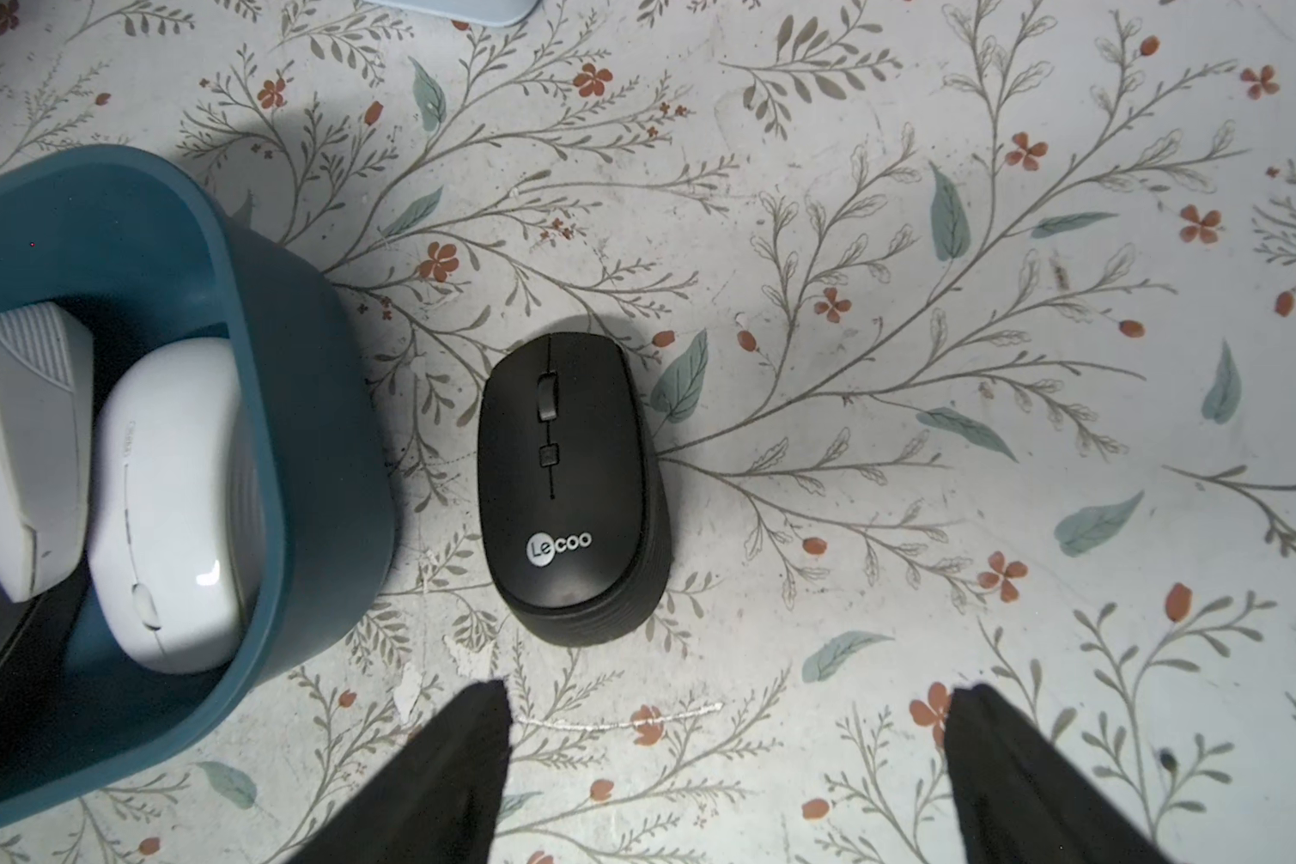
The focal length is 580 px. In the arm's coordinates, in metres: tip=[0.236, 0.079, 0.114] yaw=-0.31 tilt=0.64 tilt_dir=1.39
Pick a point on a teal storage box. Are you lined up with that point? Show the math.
Teal storage box: pixel (97, 228)
Going straight down, the gripper lands at: (766, 597)
Error right in the picture ≈ -0.221 m
Error up in the picture ≈ 0.112 m
Picture right, in the arm's axes = (cos(yaw), sin(yaw)) = (cos(-0.31), sin(-0.31)) = (0.952, -0.305)
Picture up, in the arm's axes = (-sin(yaw), cos(yaw)) = (0.305, 0.952)
Move = error right * picture right + error up * picture up = -0.221 * (0.952, -0.305) + 0.112 * (0.305, 0.952) = (-0.176, 0.174) m
Goal = tip + move = (0.236, 0.079) + (-0.176, 0.174) = (0.060, 0.253) m
Length of the move = sqrt((-0.176)^2 + 0.174^2) = 0.247 m
Lined up (within 0.02 m)? 0.247 >= 0.02, so no
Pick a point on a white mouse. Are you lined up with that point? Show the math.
White mouse: pixel (177, 526)
Going straight down, the gripper lands at: (766, 597)
Error right in the picture ≈ -0.191 m
Error up in the picture ≈ 0.022 m
Picture right, in the arm's axes = (cos(yaw), sin(yaw)) = (cos(-0.31), sin(-0.31)) = (0.952, -0.305)
Picture up, in the arm's axes = (-sin(yaw), cos(yaw)) = (0.305, 0.952)
Move = error right * picture right + error up * picture up = -0.191 * (0.952, -0.305) + 0.022 * (0.305, 0.952) = (-0.175, 0.079) m
Goal = tip + move = (0.236, 0.079) + (-0.175, 0.079) = (0.061, 0.158) m
Length of the move = sqrt((-0.175)^2 + 0.079^2) = 0.192 m
Lined up (within 0.02 m)? 0.192 >= 0.02, so no
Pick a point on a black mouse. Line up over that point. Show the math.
Black mouse: pixel (572, 493)
Going straight down, the gripper lands at: (766, 597)
Error right in the picture ≈ -0.059 m
Error up in the picture ≈ 0.033 m
Picture right, in the arm's axes = (cos(yaw), sin(yaw)) = (cos(-0.31), sin(-0.31)) = (0.952, -0.305)
Picture up, in the arm's axes = (-sin(yaw), cos(yaw)) = (0.305, 0.952)
Move = error right * picture right + error up * picture up = -0.059 * (0.952, -0.305) + 0.033 * (0.305, 0.952) = (-0.046, 0.049) m
Goal = tip + move = (0.236, 0.079) + (-0.046, 0.049) = (0.190, 0.128) m
Length of the move = sqrt((-0.046)^2 + 0.049^2) = 0.067 m
Lined up already (within 0.02 m)? 0.067 >= 0.02, so no
